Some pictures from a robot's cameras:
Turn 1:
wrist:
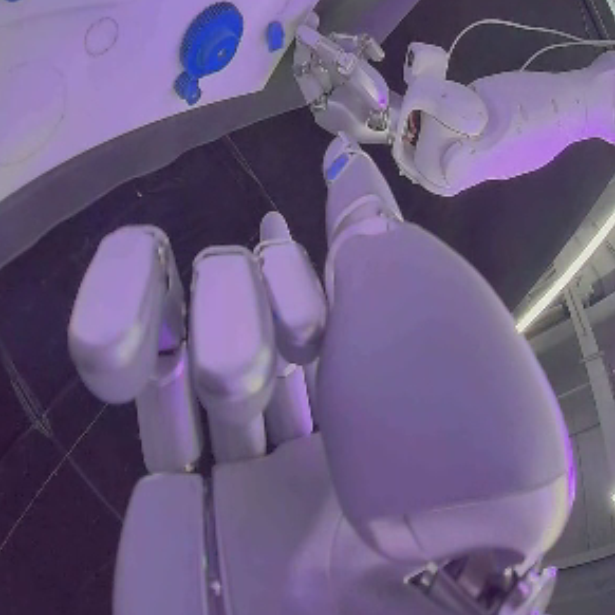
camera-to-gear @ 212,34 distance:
184mm
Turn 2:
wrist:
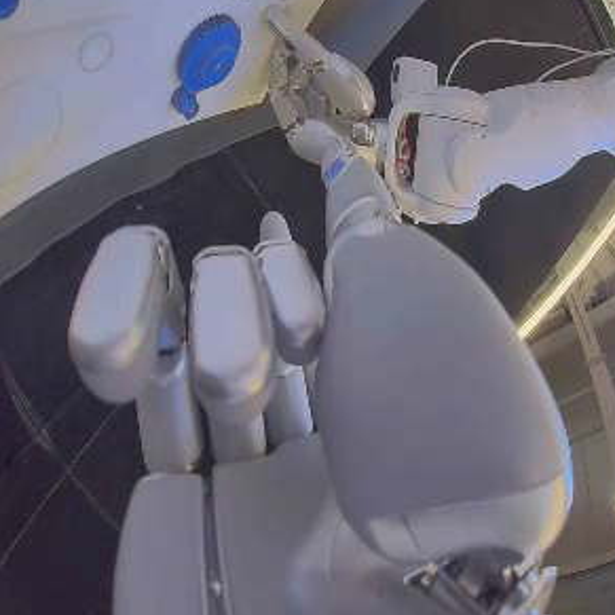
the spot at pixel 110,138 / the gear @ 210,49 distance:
101mm
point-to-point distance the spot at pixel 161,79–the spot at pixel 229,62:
60mm
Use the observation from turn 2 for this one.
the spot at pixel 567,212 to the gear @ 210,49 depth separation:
705mm
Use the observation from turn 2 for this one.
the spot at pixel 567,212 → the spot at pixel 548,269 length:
235mm
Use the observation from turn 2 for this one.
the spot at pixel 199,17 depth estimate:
166mm
